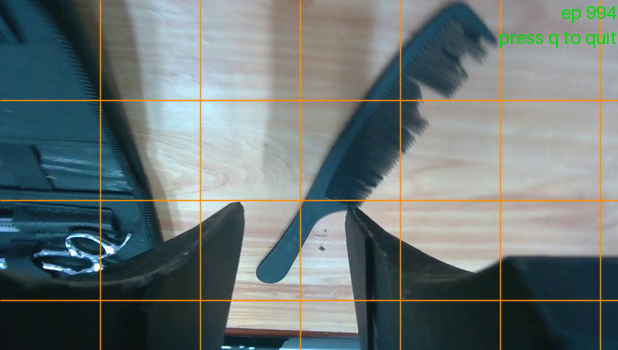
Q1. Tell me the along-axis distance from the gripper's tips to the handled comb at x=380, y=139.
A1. 36 mm

